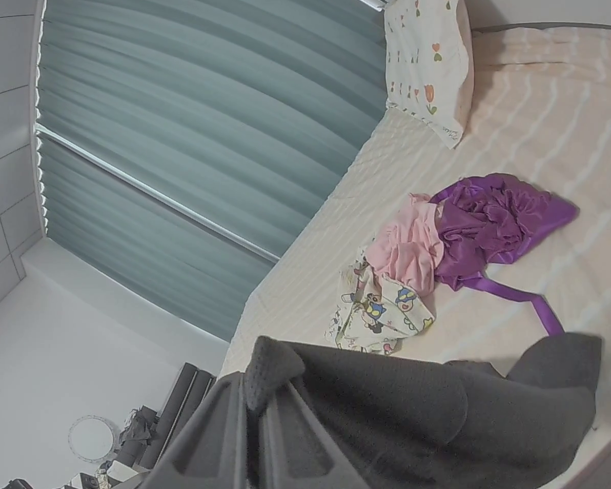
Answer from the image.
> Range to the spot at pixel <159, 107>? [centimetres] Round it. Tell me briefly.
About 148 cm from the camera.
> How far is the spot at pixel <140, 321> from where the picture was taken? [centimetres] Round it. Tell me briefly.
Approximately 257 cm.
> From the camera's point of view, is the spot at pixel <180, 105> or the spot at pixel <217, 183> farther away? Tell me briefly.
Probably the spot at pixel <217, 183>.
